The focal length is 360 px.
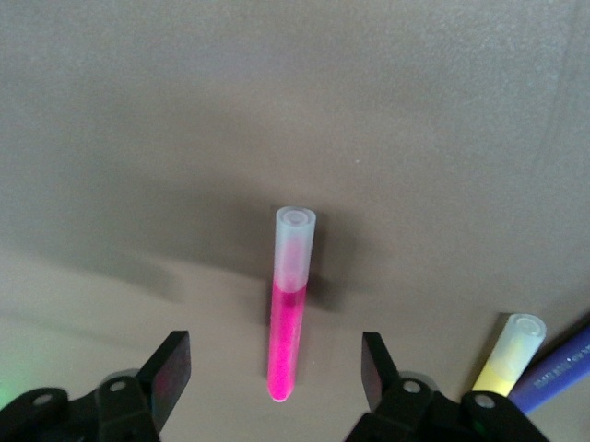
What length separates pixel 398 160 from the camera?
0.415ft

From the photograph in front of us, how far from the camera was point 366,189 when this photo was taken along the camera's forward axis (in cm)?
13.4

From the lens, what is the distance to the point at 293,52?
10.9 centimetres

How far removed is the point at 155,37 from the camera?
110 millimetres

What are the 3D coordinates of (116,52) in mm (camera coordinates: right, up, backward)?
(-58, 56, -114)

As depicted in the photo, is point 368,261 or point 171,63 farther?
point 368,261

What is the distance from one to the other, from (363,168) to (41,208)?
14.0cm

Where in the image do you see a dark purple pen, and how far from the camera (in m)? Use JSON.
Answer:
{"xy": [562, 364], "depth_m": 0.170}

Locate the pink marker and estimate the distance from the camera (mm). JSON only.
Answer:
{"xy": [288, 322], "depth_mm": 170}

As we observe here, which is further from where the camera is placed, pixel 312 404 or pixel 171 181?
pixel 312 404

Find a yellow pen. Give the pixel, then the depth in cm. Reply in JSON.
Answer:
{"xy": [510, 354], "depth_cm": 16.9}

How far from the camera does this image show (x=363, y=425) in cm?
8.5

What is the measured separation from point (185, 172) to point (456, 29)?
0.10m

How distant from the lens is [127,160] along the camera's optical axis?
13.7cm

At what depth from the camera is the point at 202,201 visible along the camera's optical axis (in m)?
0.14

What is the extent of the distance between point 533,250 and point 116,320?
0.684 feet

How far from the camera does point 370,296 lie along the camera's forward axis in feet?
0.55

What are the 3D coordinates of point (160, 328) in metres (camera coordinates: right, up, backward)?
(-0.076, -0.058, -0.198)

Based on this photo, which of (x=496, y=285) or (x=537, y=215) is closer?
(x=537, y=215)

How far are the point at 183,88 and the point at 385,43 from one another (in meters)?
0.07
